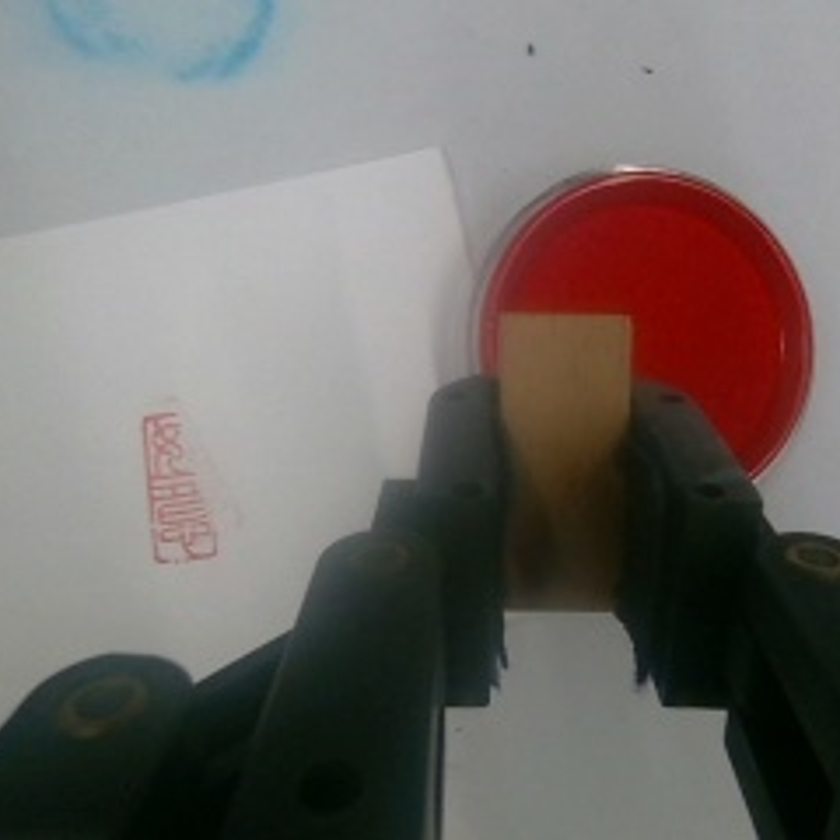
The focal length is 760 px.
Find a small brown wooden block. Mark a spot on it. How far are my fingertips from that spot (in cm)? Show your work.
Where the fingertips would meet: pixel (552, 464), depth ~ 11.2 cm
Small brown wooden block: pixel (561, 351), depth ~ 9.0 cm
Forward = object depth - fingertip depth = 9.0 - 11.2 = -2.2 cm
Right of the fingertips ~ -0.1 cm
Down from the fingertips ~ -1.5 cm
Total distance = sqrt(forward**2 + right**2 + down**2) = sqrt((-2.2)**2 + (-0.1)**2 + (-1.5)**2) = 2.7 cm
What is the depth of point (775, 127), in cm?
18.8
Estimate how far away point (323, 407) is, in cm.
16.9
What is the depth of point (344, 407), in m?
0.17
